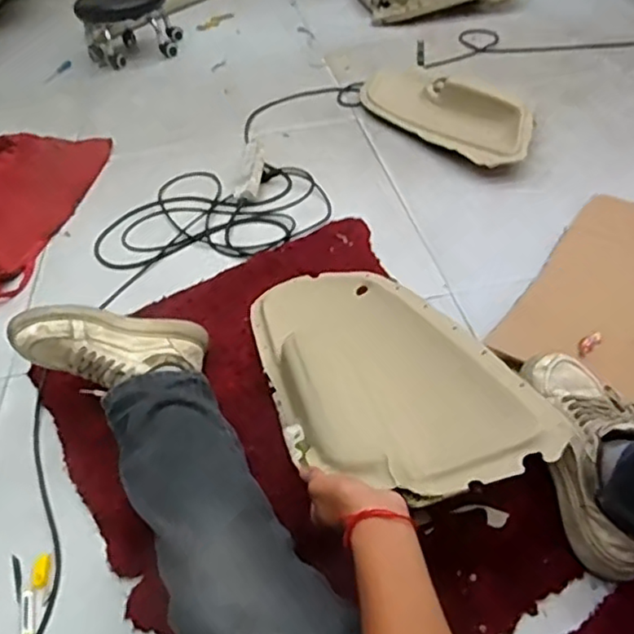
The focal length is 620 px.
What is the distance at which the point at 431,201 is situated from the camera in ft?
4.247

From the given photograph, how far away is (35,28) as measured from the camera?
2515mm

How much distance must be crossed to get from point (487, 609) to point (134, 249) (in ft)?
3.110

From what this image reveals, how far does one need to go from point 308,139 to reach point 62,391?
3.021 feet

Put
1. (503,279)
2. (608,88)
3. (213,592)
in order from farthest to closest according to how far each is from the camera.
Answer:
(608,88) → (503,279) → (213,592)

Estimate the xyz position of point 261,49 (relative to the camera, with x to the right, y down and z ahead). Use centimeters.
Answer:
(-19.1, -91.4, 211.8)

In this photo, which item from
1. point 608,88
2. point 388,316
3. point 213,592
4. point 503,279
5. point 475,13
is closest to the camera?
point 213,592

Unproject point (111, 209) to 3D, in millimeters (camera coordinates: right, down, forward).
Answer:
(-467, -245, 1409)

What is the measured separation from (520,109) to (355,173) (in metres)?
0.417

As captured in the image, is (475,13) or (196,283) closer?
(196,283)

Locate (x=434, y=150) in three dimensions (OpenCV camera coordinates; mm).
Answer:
(271, -384, 1428)

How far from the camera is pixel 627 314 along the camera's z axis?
3.327 feet

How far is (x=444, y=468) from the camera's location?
2.178ft

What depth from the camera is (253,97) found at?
183.5 centimetres

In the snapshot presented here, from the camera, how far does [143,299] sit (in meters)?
1.157

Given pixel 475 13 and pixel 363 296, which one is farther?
pixel 475 13

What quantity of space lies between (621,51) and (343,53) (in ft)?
2.670

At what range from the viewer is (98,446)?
36.14 inches

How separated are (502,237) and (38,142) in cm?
119.9

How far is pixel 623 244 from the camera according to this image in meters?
1.104

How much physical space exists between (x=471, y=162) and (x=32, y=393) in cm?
99.7

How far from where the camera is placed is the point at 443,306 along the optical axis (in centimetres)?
108.5

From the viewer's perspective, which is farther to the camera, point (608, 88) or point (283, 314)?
point (608, 88)
